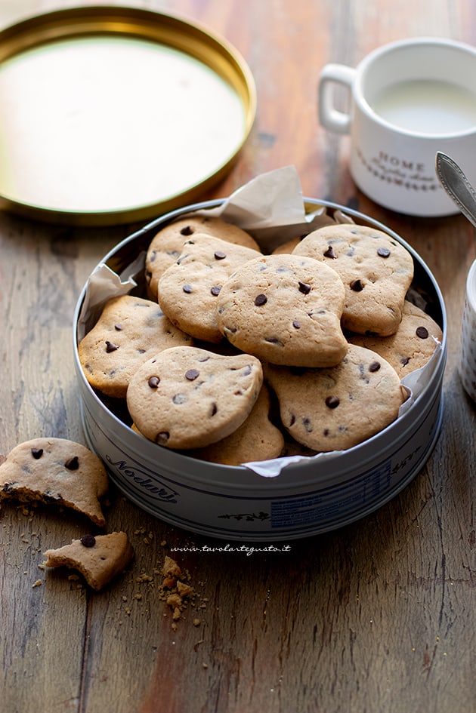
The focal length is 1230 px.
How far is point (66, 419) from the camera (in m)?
0.693
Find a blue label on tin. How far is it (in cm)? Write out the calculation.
Location: (332, 500)
Opposite edges: (271, 523), (391, 476)
Size in the image = sqrt((391 - 271)^2 + (523 - 476)^2) = 129 px
Physical size ≈ 6.4 cm
Distance = focal length * physical size / size in the image = 1230 * 6.4 / 129 = 61.0 cm
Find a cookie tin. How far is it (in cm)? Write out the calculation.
Location: (242, 485)
Opposite edges: (97, 452), (439, 431)
Size in the image = sqrt((439 - 97)^2 + (452 - 431)^2) = 343 px
Physical size ≈ 17.1 cm
Distance = focal length * physical size / size in the image = 1230 * 17.1 / 343 = 61.3 cm
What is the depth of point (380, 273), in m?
0.650
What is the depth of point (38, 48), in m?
0.898
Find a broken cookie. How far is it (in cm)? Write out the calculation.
Location: (94, 557)
Opposite edges: (44, 562), (133, 554)
Size in the image = sqrt((133 - 44)^2 + (562 - 554)^2) = 89 px
Physical size ≈ 4.5 cm
Distance = focal length * physical size / size in the image = 1230 * 4.5 / 89 = 62.2 cm
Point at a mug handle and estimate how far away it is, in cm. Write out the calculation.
Location: (328, 97)
Opposite edges: (332, 130), (335, 64)
Size in the image = sqrt((335 - 332)^2 + (130 - 64)^2) = 66 px
Physical size ≈ 4.4 cm
Distance = focal length * physical size / size in the image = 1230 * 4.4 / 66 = 82.0 cm
